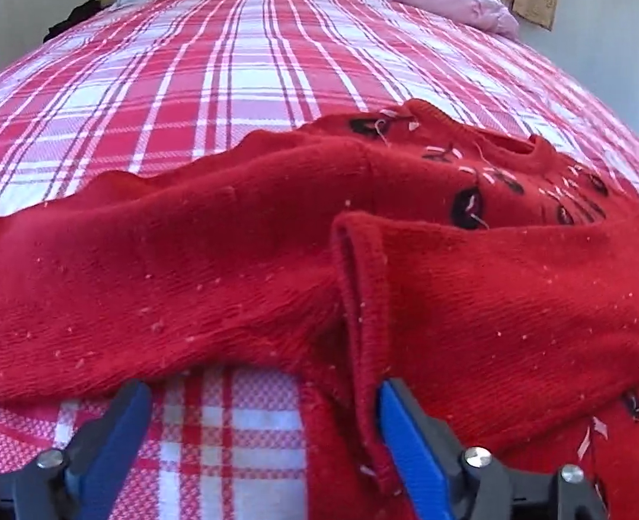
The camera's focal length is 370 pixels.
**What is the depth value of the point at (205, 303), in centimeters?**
13.2

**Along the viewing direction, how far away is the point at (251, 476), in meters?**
0.101

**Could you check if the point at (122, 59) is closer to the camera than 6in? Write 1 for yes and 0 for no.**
0

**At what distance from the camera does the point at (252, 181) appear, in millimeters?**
155

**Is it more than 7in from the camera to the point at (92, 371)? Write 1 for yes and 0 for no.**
0

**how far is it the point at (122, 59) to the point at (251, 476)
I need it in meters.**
0.468

